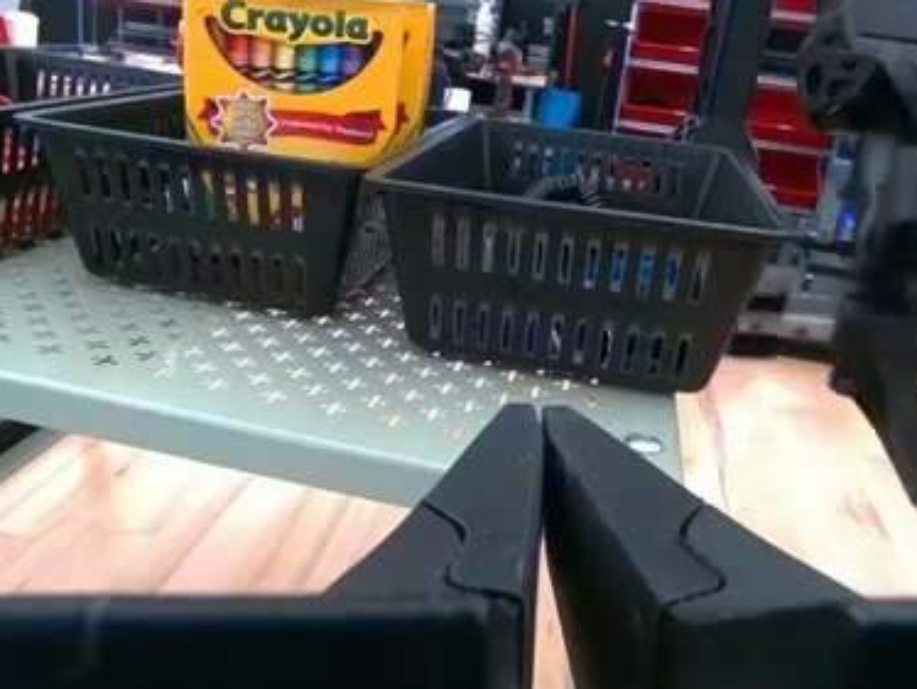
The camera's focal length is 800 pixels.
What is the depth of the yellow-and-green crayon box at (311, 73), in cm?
27.9
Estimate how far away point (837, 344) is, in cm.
38.0
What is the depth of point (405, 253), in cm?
21.4
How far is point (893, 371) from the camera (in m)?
0.34
